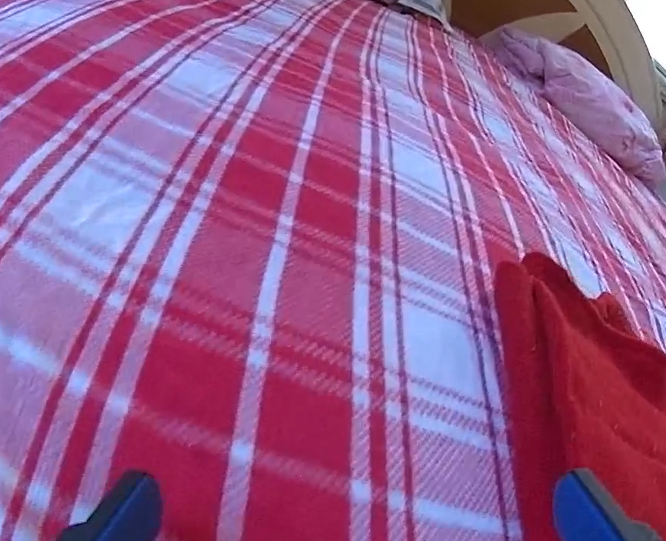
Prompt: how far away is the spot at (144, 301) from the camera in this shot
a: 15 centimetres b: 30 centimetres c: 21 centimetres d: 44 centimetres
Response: a

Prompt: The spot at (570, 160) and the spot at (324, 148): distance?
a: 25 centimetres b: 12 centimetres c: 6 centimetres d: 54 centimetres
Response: d

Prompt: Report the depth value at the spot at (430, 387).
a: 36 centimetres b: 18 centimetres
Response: b

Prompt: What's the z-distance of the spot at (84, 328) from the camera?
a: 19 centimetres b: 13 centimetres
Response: b

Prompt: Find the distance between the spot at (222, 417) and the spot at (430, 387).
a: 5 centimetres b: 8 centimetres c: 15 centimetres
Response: b

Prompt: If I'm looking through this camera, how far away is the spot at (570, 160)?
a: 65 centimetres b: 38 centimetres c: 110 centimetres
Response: a

